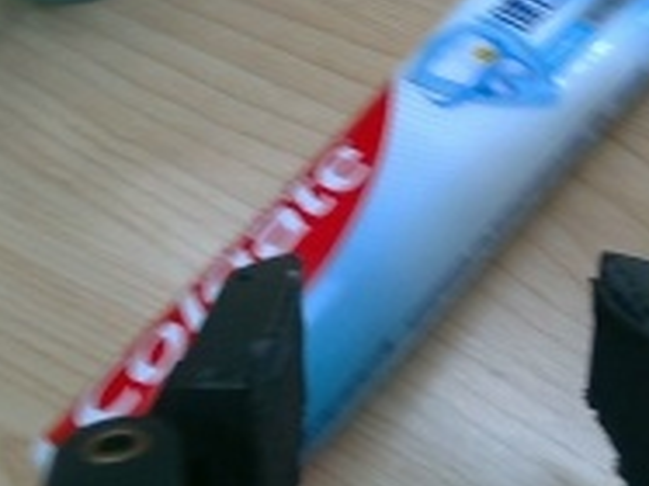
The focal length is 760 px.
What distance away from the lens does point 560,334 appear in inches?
6.06

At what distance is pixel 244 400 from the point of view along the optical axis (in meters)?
0.07

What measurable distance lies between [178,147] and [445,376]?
0.10 meters

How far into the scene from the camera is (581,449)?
0.14 metres

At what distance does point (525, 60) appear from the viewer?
16.2cm

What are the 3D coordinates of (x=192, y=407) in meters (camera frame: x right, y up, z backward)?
(-0.012, -0.016, -0.072)

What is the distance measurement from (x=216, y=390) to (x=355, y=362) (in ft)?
0.22

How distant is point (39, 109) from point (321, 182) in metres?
0.11

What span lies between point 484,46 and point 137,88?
10.2 cm

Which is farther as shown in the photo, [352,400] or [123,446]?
[352,400]

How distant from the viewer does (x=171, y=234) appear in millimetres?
189

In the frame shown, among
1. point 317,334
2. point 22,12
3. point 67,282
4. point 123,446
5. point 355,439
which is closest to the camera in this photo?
point 123,446

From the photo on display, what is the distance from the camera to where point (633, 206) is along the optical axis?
6.50 inches

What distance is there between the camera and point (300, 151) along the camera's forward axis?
19.4cm

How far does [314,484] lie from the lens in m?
0.15

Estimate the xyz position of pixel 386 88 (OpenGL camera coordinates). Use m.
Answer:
(0.014, 0.033, -0.163)

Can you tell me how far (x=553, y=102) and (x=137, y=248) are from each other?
0.341ft

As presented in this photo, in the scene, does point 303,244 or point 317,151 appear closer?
point 303,244

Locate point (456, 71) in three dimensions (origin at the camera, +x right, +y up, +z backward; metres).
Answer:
(0.029, 0.037, -0.161)

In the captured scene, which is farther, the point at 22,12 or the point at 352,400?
the point at 22,12

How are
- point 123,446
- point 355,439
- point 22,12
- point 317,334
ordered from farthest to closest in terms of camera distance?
point 22,12
point 355,439
point 317,334
point 123,446

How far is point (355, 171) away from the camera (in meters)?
0.15

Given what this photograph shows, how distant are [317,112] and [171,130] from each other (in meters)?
0.04
